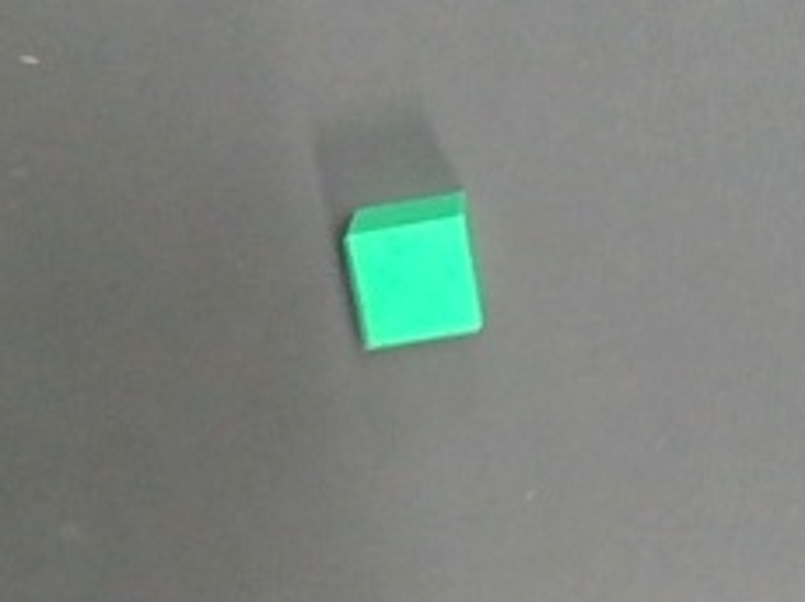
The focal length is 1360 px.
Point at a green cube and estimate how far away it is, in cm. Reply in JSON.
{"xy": [407, 250], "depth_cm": 40.9}
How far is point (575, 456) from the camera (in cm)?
45.3
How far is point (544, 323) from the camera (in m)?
0.435
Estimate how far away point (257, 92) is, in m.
0.410
